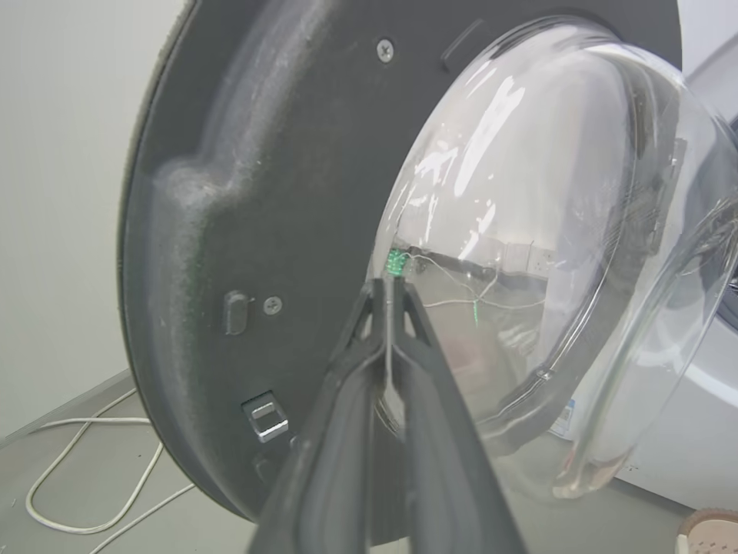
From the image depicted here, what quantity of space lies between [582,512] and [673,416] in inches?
8.31

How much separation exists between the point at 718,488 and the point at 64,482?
101.8 centimetres

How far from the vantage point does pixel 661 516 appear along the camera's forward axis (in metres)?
0.54

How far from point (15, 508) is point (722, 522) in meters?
1.00

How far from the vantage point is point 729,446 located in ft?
1.50

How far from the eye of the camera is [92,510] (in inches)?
24.00

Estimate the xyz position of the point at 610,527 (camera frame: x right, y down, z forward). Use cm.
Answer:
(36.2, 37.8, 54.3)

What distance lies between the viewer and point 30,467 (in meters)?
0.69

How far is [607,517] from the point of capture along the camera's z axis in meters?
0.56

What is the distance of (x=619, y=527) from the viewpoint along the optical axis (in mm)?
541

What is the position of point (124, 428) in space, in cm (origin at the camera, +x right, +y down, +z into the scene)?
(-46.5, 28.8, 75.4)

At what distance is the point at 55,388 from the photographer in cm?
71.9

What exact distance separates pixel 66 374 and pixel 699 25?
103.8 centimetres

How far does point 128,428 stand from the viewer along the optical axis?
75.3 cm

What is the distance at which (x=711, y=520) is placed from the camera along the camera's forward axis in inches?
15.91

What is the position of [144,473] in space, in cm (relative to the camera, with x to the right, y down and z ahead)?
(-37.8, 33.0, 66.3)
